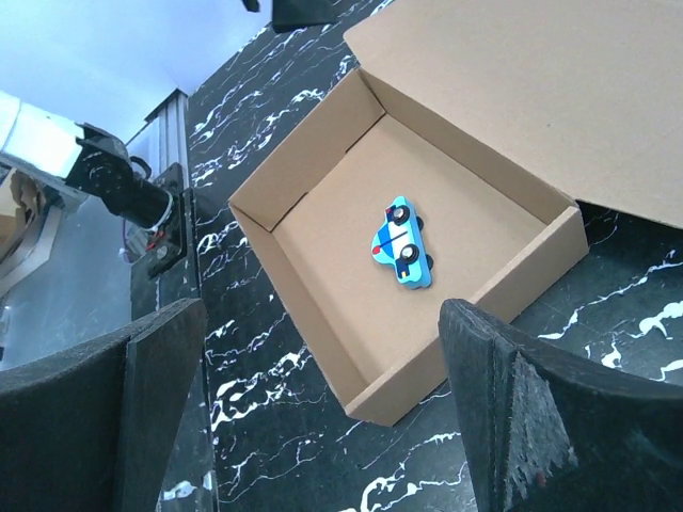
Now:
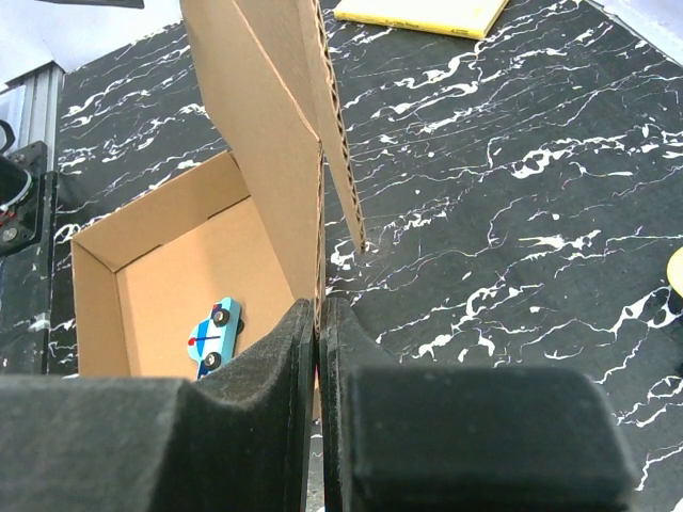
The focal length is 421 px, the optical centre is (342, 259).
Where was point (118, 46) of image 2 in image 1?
[227, 58]
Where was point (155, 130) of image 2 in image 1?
[271, 126]
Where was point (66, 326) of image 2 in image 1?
[218, 333]
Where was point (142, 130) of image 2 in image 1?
[260, 130]
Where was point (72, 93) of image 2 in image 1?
[195, 112]
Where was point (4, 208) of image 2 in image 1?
[155, 229]
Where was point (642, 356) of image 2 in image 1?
out of view
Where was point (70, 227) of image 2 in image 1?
[210, 237]
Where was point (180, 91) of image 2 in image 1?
[290, 81]
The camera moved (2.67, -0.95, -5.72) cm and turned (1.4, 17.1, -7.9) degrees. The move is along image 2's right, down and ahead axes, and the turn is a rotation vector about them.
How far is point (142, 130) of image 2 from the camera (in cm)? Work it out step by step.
Match in image 1: (260, 130)
Lens distortion: small
Corrected for the turn = (260, 130) rotated by (-1.4, -17.1, 7.9) degrees = (140, 108)
Shift in y = 108 - 130 = -22 px
Pixels from centre = 108 - 259 = -151 px
Depth = (focal length × move down - pixels from centre × move ahead) / shift = (421 × (-0.95) - (-151) × (-5.72)) / (-22) = (-399.95 - 863.72) / (-22) = -1263.67 / (-22) = 57.4 cm
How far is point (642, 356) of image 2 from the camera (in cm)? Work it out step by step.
Match in image 1: out of view, so can't triangulate
Estimated depth ≈ 29.6 cm
